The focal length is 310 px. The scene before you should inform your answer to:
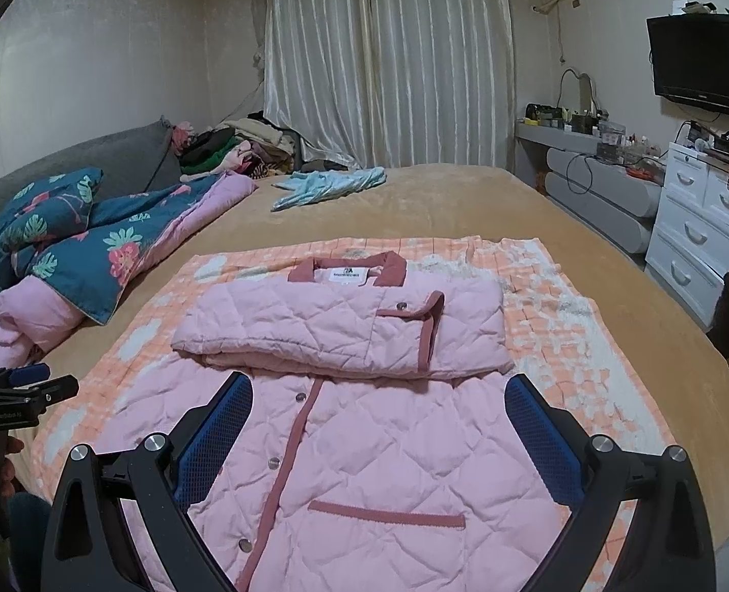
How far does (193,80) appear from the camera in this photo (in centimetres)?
207.1

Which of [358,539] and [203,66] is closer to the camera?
[358,539]

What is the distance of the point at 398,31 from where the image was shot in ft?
6.35

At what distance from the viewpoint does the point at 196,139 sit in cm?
186.7

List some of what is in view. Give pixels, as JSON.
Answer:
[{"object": "wall-mounted television", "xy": [705, 73]}, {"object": "white neck label", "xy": [348, 277]}]

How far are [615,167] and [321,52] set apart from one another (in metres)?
2.42

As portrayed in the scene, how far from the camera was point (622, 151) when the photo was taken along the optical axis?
4.225 ft

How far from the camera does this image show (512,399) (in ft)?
0.34

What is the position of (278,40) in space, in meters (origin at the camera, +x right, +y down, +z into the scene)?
(-0.795, -2.254, 2.002)

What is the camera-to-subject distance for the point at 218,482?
0.25 meters

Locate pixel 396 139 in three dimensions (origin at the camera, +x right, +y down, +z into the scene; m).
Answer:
(0.273, -1.383, 2.512)

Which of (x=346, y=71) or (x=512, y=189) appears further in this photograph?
(x=346, y=71)

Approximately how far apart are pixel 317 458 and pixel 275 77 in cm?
292.8

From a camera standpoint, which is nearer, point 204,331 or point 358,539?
point 358,539

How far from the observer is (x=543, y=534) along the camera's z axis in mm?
171

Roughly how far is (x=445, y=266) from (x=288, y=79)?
259.1 centimetres

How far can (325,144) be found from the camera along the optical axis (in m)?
2.56

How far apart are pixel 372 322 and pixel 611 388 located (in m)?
0.35
